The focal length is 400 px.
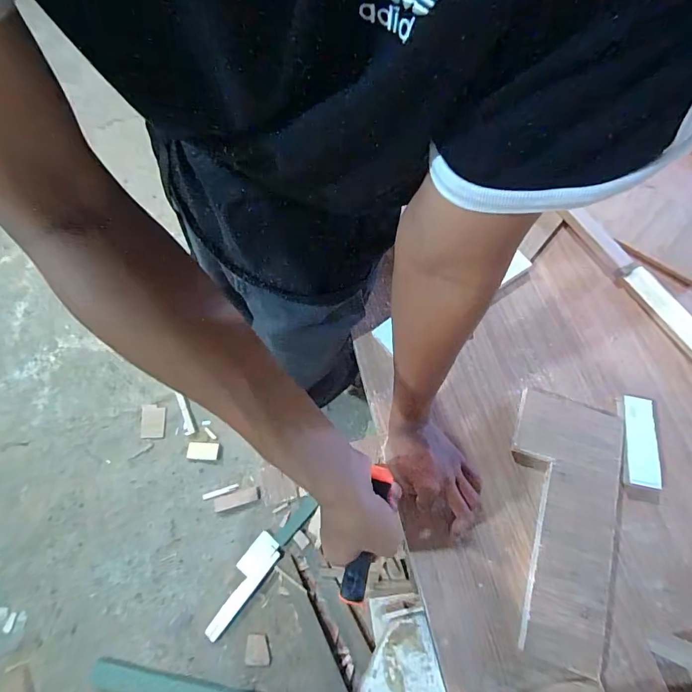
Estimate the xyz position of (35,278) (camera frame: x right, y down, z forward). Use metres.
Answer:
(-1.180, -0.257, 1.500)

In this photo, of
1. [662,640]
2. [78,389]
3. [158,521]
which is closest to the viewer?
[662,640]

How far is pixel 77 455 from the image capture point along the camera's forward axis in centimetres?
124.0

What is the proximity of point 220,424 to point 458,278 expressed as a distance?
1.157 m

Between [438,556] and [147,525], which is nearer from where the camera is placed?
[438,556]

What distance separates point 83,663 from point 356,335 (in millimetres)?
1146

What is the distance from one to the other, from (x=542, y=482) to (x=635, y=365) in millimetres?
223

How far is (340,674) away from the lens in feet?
3.260

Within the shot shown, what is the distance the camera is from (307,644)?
103.0 cm

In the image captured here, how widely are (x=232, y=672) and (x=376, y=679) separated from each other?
0.819 m

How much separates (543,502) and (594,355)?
22.6 cm

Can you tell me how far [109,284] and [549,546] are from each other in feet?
1.668

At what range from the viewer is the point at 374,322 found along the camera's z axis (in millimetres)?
584

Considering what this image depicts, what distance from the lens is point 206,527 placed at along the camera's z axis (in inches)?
45.24

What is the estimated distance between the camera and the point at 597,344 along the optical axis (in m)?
0.567

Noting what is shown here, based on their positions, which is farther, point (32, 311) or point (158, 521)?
point (32, 311)

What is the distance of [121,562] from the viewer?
3.629 ft

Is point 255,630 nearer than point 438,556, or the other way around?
point 438,556

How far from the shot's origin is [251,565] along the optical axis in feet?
3.585

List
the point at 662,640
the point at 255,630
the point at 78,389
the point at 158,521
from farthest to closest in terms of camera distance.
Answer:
the point at 78,389, the point at 158,521, the point at 255,630, the point at 662,640

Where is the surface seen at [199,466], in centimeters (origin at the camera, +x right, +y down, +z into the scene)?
(-45.2, 37.2, 122.0)

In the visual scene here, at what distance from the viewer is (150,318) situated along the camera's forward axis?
0.260 m

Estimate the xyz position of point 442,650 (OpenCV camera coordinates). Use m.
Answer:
(0.105, 0.333, 0.432)
